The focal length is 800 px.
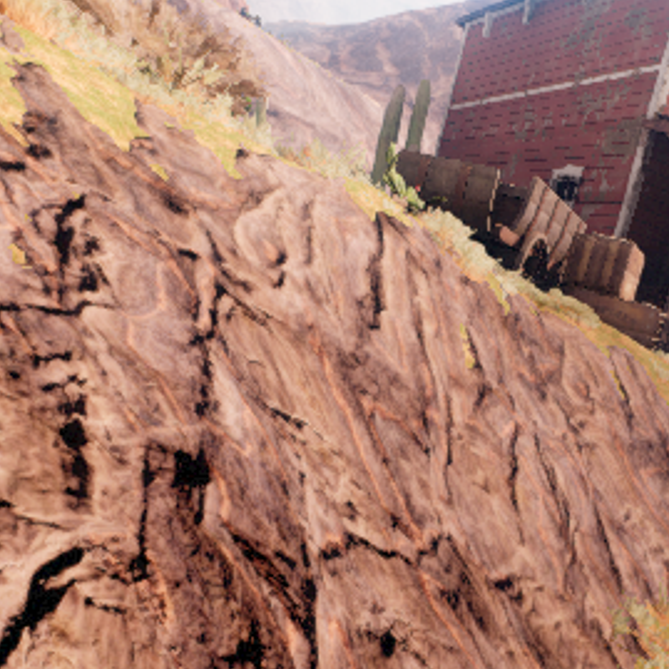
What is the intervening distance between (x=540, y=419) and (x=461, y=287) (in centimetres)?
102

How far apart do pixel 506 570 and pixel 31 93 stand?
9.38ft

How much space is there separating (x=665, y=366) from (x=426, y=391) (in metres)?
4.29

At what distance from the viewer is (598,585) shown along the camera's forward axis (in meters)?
4.17

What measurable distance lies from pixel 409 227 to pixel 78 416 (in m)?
3.54

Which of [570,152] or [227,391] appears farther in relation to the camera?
[570,152]

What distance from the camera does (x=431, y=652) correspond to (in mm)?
2792

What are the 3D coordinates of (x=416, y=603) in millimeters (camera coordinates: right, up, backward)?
(324, -1043, -2946)

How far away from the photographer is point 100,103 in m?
3.80

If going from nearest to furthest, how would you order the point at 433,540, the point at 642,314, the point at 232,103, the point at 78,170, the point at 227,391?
the point at 227,391
the point at 78,170
the point at 433,540
the point at 232,103
the point at 642,314

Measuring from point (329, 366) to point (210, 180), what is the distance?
1.09m

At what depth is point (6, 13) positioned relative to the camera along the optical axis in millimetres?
4138

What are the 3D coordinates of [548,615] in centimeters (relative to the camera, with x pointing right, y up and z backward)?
(109, -143, -377)

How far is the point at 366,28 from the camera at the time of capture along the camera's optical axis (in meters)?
66.5

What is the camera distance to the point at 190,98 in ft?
15.1

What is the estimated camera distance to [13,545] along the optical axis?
1.49 meters

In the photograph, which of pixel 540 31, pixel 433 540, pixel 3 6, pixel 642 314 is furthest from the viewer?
pixel 540 31

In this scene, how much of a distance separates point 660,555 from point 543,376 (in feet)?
4.98

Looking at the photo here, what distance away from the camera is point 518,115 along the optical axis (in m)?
17.8

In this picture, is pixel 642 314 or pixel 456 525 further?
pixel 642 314

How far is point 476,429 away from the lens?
4430 millimetres

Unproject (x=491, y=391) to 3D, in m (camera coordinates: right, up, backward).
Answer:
(0.99, -0.37, -4.82)

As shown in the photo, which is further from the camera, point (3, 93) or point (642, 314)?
point (642, 314)
